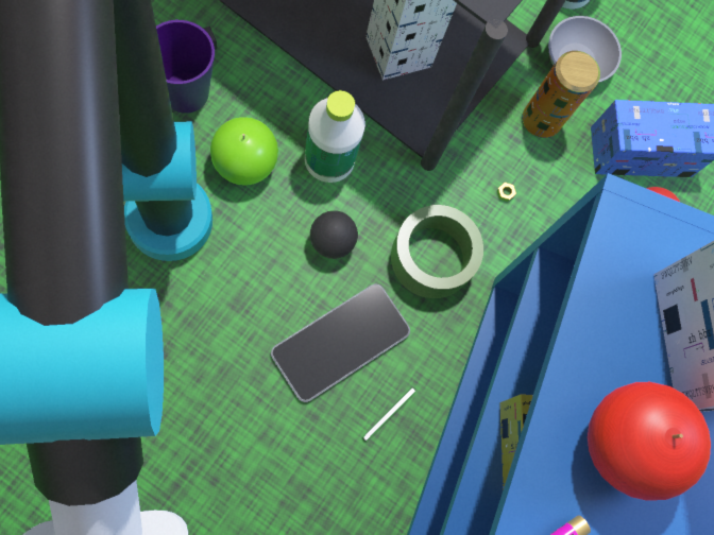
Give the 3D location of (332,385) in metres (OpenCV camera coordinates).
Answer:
(-0.029, 0.135, 0.937)

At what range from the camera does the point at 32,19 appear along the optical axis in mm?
377

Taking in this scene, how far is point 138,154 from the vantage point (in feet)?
2.38

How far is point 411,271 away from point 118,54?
1.474 feet

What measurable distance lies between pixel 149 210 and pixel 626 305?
48.4 centimetres

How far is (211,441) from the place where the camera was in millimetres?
912

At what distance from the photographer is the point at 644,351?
0.64 meters

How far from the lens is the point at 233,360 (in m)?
0.94

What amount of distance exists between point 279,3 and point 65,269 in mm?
761

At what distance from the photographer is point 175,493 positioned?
0.89m

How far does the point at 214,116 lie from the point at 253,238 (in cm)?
16.6

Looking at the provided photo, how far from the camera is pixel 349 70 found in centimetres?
104.9

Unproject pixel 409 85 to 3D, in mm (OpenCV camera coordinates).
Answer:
(67, -234, 1053)

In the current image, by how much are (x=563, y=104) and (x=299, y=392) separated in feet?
1.50

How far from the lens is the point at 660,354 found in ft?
2.10

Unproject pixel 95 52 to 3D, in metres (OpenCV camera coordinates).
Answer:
(-0.126, -0.103, 0.392)

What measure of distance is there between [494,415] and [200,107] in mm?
525

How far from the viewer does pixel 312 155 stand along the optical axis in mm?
958
